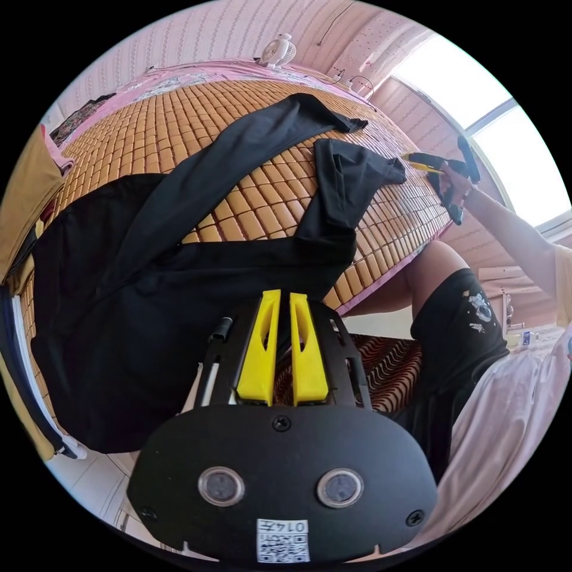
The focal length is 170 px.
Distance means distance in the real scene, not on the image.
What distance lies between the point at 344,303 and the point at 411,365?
231 millimetres

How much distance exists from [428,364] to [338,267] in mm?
276

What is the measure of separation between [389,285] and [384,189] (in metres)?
0.28

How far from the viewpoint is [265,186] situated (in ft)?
0.70

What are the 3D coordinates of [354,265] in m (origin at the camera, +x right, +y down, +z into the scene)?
(0.096, -0.037, 0.230)

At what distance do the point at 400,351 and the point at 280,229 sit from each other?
14.47 inches

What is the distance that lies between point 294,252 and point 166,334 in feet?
0.55

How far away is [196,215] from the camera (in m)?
0.16

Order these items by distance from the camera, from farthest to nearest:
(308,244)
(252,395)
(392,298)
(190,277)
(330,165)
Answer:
(392,298), (330,165), (308,244), (190,277), (252,395)

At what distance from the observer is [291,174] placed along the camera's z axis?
235mm

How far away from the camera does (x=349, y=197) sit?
253 millimetres

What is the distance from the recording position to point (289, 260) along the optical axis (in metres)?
0.19

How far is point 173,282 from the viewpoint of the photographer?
0.15m

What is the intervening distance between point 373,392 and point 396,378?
0.05 meters

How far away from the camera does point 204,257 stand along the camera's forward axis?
0.546 feet

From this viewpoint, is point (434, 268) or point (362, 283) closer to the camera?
point (362, 283)

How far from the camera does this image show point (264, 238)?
19.6 centimetres

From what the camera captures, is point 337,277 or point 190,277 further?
point 337,277

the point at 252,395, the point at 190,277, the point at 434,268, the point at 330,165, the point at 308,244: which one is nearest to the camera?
the point at 252,395

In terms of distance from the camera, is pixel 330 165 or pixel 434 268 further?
pixel 434 268

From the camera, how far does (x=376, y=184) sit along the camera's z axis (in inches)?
11.50

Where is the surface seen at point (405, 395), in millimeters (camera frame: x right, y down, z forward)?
(224, 197, 236)

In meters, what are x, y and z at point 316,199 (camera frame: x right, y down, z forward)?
(0.044, -0.140, 0.232)
